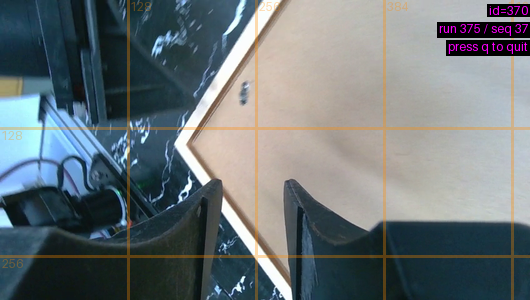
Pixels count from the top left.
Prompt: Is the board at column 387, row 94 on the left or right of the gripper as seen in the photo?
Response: right

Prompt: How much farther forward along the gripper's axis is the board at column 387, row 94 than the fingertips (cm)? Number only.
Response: 7.9

